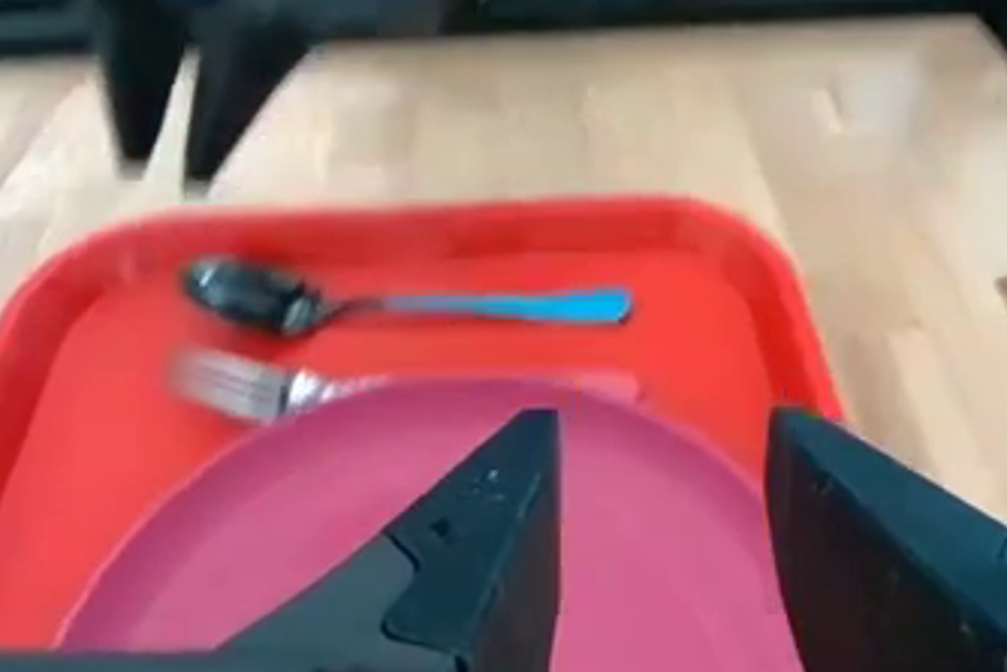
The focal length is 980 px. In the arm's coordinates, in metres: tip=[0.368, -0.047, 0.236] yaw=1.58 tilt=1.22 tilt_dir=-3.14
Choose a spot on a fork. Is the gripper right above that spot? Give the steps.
Fork: pixel (251, 390)
Going straight down, the gripper lands: below the image
Offset right in the image ≈ -0.143 m
Offset up in the image ≈ 0.208 m
Image right, in the arm's axes = (cos(yaw), sin(yaw)) = (cos(1.58), sin(1.58)) = (-0.009, 1.000)
Image up, in the arm's axes = (-sin(yaw), cos(yaw)) = (-1.000, -0.009)
Move = offset right × image right + offset up × image up = -0.143 × (-0.009, 1.000) + 0.208 × (-1.000, -0.009) = (-0.207, -0.145) m
Goal = tip + move = (0.368, -0.047) + (-0.207, -0.145) = (0.161, -0.192) m
Length of the move = √((-0.207)² + (-0.145)²) = 0.253 m
Lined up (within 0.02 m)? 0.253 ≥ 0.02, so no
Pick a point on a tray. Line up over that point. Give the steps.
Tray: pixel (70, 441)
Going straight down, the gripper lands: below the image
Offset right in the image ≈ -0.217 m
Offset up in the image ≈ 0.194 m
Image right, in the arm's axes = (cos(yaw), sin(yaw)) = (cos(1.58), sin(1.58)) = (-0.009, 1.000)
Image up, in the arm's axes = (-sin(yaw), cos(yaw)) = (-1.000, -0.009)
Move = offset right × image right + offset up × image up = -0.217 × (-0.009, 1.000) + 0.194 × (-1.000, -0.009) = (-0.192, -0.219) m
Goal = tip + move = (0.368, -0.047) + (-0.192, -0.219) = (0.176, -0.266) m
Length of the move = √((-0.192)² + (-0.219)²) = 0.291 m
Lined up to begin with (within 0.02 m)? 0.291 ≥ 0.02, so no
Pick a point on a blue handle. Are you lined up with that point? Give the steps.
Blue handle: pixel (586, 305)
Going straight down, the gripper lands: below the image
Offset right in the image ≈ -0.006 m
Offset up in the image ≈ 0.269 m
Image right, in the arm's axes = (cos(yaw), sin(yaw)) = (cos(1.58), sin(1.58)) = (-0.009, 1.000)
Image up, in the arm's axes = (-sin(yaw), cos(yaw)) = (-1.000, -0.009)
Move = offset right × image right + offset up × image up = -0.006 × (-0.009, 1.000) + 0.269 × (-1.000, -0.009) = (-0.269, -0.008) m
Goal = tip + move = (0.368, -0.047) + (-0.269, -0.008) = (0.099, -0.055) m
Length of the move = √((-0.269)² + (-0.008)²) = 0.269 m
Lined up (within 0.02 m)? 0.269 ≥ 0.02, so no
